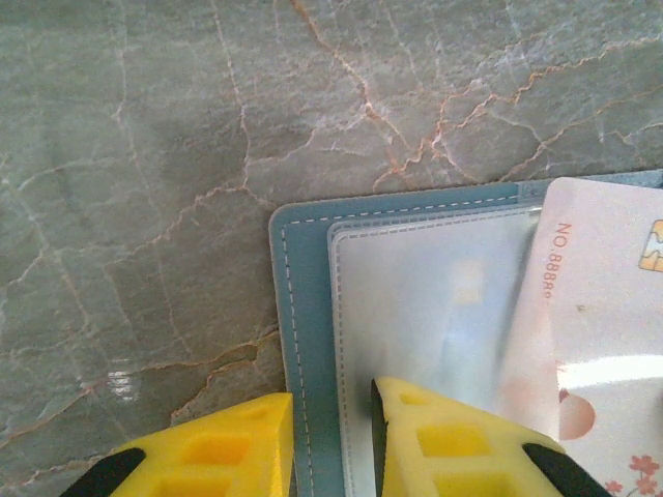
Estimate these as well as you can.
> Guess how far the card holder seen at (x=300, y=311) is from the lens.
That's 3.6 inches.
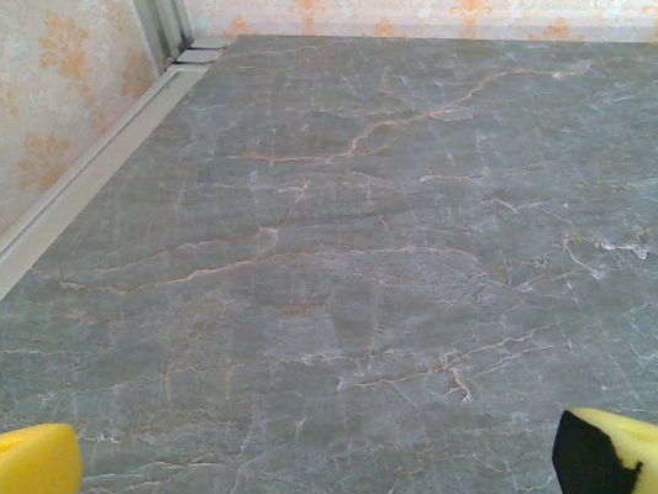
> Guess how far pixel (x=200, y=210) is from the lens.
That's 10.9 inches.
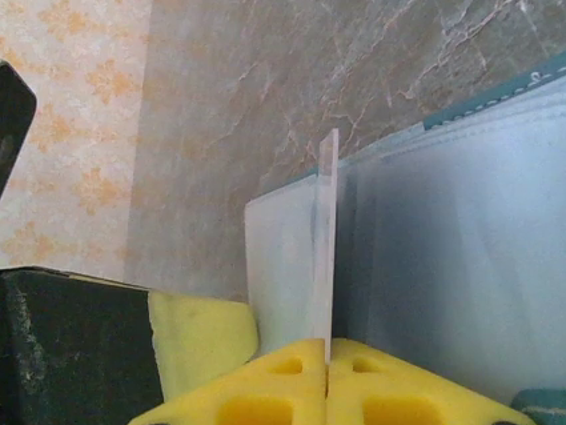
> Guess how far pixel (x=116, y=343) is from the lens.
That's 5.4 inches.
